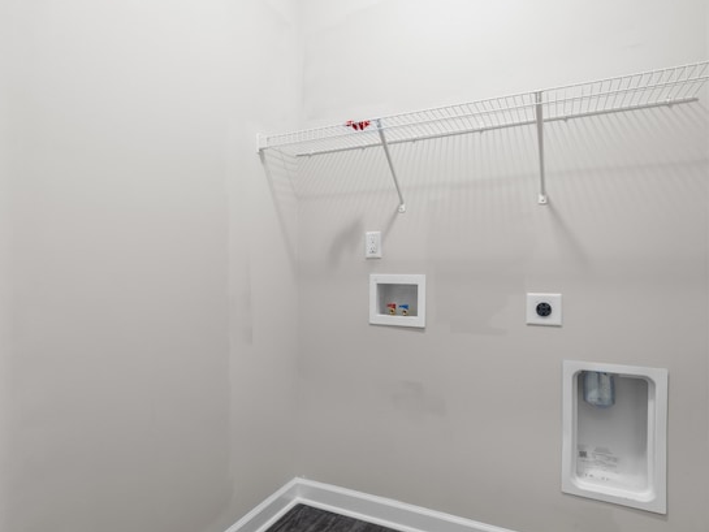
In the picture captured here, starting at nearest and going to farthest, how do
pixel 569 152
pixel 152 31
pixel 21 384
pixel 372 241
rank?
pixel 21 384 → pixel 152 31 → pixel 569 152 → pixel 372 241

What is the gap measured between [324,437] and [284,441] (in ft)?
0.62

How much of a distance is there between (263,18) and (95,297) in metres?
1.37

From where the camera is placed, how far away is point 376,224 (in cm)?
184

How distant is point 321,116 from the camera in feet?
6.45

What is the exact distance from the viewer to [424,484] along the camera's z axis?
69.0 inches

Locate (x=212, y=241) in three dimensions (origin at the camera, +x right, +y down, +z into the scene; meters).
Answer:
(-0.52, -0.09, 1.51)

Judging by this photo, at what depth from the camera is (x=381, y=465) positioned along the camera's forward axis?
1.84 meters

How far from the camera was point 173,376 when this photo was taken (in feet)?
4.44

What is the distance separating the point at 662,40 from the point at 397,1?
99 centimetres

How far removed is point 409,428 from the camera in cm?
178

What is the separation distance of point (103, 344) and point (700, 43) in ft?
6.69

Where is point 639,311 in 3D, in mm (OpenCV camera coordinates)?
(956, 155, 1449)

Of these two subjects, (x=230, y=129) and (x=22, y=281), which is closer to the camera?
(x=22, y=281)

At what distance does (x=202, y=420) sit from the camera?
4.78 ft

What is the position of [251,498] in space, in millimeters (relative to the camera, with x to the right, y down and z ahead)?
(-426, 961, 1683)

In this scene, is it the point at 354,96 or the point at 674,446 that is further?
the point at 354,96

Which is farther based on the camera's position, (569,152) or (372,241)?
(372,241)

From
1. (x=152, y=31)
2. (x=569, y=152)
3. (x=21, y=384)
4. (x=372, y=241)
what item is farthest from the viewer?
(x=372, y=241)

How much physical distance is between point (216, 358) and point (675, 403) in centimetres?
158

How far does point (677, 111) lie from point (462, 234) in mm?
772

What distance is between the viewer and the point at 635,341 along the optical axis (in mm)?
1452

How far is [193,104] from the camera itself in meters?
1.45
